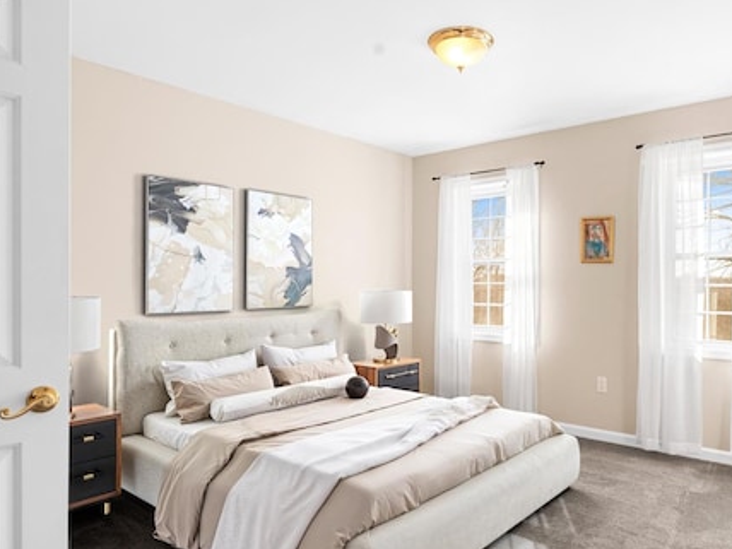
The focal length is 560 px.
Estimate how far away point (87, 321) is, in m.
2.926
